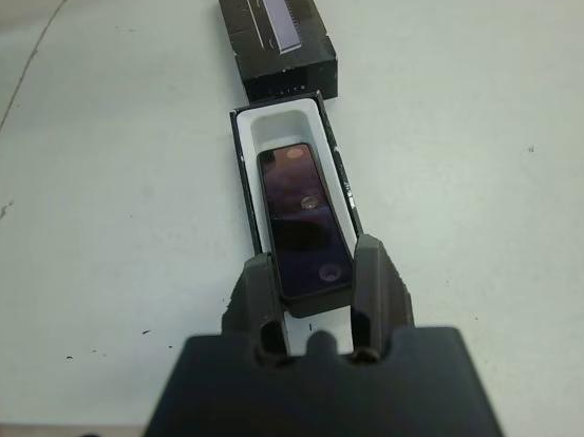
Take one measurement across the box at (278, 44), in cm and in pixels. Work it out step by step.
True size ≈ 5.3 cm
Opposite edges: (232, 47), (329, 41)
Apparent size = √((329 - 232)² + (47 - 41)²) = 97 px
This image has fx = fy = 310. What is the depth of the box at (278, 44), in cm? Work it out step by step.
Distance from the camera = focal length · true size / apparent size = 310 · 5.3 / 97 = 16.9 cm
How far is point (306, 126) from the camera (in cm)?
16.0
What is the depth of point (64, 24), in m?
0.216
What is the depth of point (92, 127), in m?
0.185
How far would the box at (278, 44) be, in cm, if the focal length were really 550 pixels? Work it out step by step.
Distance from the camera = focal length · true size / apparent size = 550 · 5.3 / 97 = 30.1 cm
